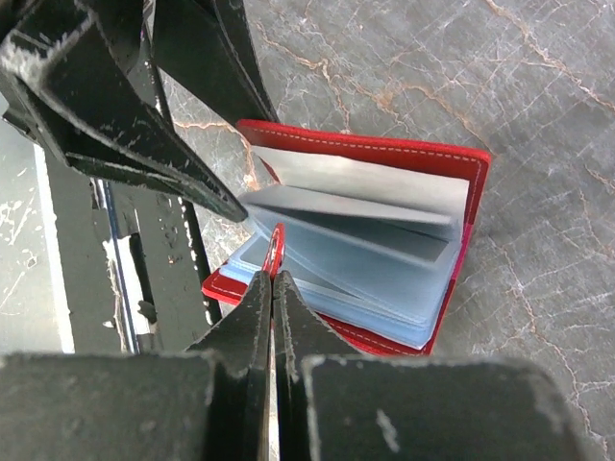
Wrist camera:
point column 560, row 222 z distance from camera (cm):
19.8
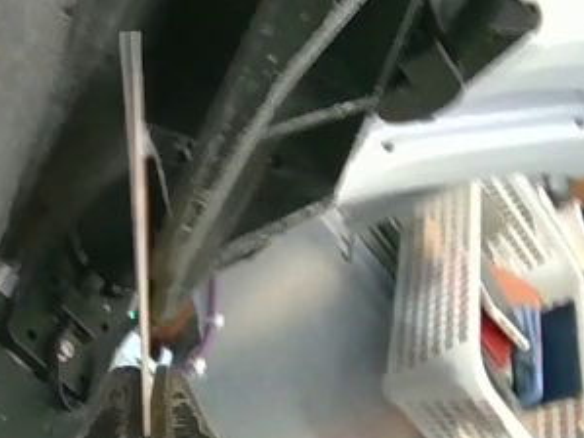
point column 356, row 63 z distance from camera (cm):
17.8
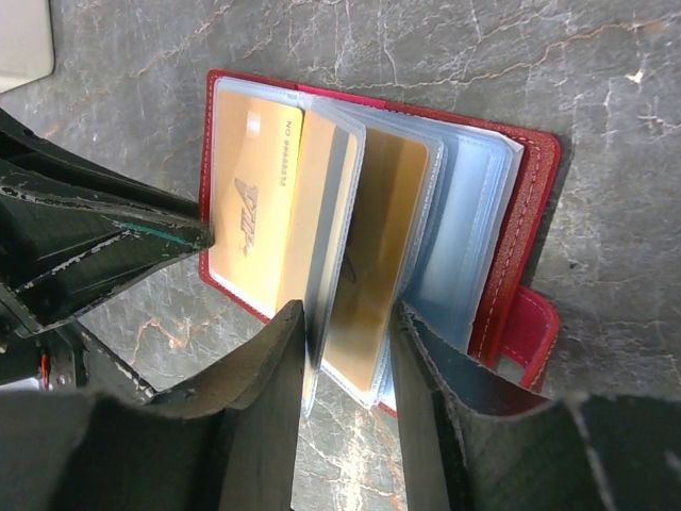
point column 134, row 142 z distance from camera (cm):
28.8
